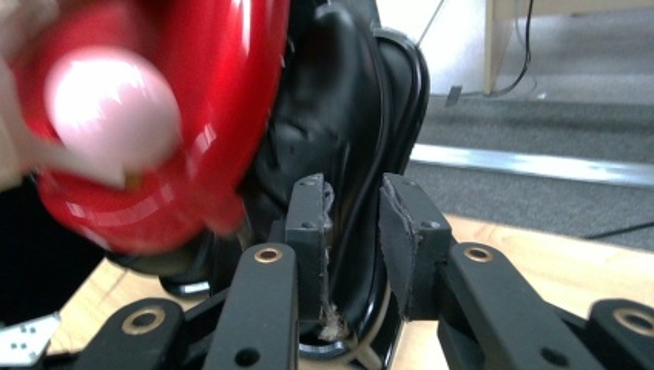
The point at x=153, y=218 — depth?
4.5 in.

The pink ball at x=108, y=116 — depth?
3.5 in.

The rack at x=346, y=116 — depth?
10.1 in.

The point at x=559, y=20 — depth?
64.2 in.

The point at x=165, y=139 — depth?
3.9 in.

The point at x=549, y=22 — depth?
64.8 in.

